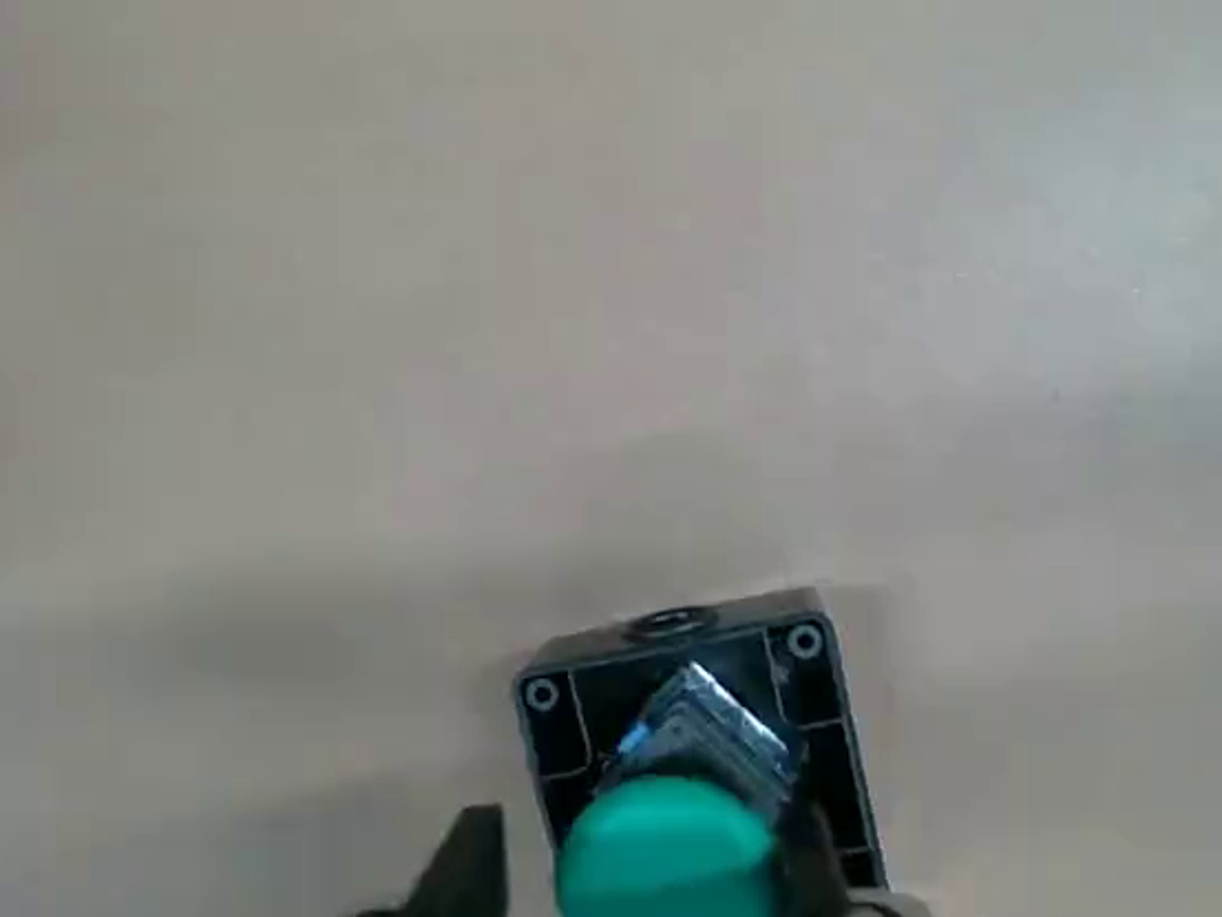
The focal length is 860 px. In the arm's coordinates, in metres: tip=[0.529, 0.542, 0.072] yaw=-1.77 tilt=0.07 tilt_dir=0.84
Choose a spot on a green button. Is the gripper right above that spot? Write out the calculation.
Green button: pixel (668, 887)
Going straight down, the gripper lands at: (647, 833)
Offset right in the picture ≈ 0.005 m
Offset up in the picture ≈ -0.002 m
Picture right, in the arm's axes = (cos(yaw), sin(yaw)) = (cos(-1.77), sin(-1.77)) = (-0.198, -0.980)
Picture up, in the arm's axes = (-sin(yaw), cos(yaw)) = (0.980, -0.198)
Move = offset right · picture right + offset up · picture up = 0.005 · (-0.198, -0.980) + (-0.002) · (0.980, -0.198) = (-0.003, -0.005) m
New position = tip + move = (0.529, 0.542) + (-0.003, -0.005) = (0.526, 0.537) m
Length of the move = √((-0.003)² + (-0.005)²) = 0.006 m
Lined up (within 0.02 m)? 0.006 < 0.02, so yes
